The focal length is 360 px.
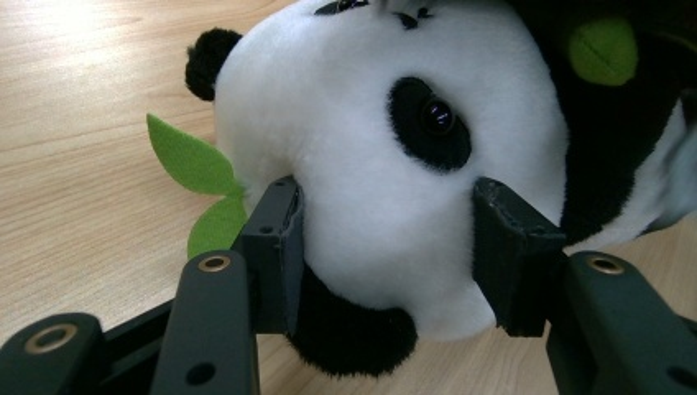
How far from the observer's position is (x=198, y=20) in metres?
0.221

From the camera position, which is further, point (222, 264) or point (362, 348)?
point (362, 348)

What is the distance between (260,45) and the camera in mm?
119

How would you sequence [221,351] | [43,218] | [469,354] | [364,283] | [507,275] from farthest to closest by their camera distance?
[469,354], [43,218], [364,283], [507,275], [221,351]

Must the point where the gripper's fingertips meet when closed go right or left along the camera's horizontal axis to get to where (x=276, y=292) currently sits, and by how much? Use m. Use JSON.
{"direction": "left", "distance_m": 0.026}

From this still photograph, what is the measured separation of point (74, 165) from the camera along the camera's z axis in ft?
0.481

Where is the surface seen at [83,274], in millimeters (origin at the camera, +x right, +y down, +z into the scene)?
(-95, 28, 127)

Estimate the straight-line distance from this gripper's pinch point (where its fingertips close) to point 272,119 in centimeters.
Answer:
4.7

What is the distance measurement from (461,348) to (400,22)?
0.140 m

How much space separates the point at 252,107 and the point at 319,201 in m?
0.044

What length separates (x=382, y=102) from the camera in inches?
4.23

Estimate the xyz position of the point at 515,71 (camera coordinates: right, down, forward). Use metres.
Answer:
(0.051, -0.038, 0.107)

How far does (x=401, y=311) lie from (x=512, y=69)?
0.267 feet

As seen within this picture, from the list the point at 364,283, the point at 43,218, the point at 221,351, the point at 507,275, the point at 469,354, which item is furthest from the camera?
the point at 469,354

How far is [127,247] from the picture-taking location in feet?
0.449

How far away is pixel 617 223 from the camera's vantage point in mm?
117

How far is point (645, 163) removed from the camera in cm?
10.7

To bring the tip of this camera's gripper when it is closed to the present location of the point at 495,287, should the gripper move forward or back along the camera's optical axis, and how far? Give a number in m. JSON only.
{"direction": "back", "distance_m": 0.031}

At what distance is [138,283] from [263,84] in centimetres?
8.7

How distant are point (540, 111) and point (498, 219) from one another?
51 mm

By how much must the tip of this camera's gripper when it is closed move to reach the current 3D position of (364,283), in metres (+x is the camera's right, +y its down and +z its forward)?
(-0.006, 0.019, -0.006)

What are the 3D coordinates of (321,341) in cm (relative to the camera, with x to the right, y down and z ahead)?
(-0.8, 4.3, 10.7)

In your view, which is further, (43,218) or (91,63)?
(91,63)

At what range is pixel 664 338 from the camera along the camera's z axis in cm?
5.0

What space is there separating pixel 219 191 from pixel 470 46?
95 mm

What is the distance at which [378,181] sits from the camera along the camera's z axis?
10.5 centimetres

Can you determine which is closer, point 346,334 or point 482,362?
point 346,334
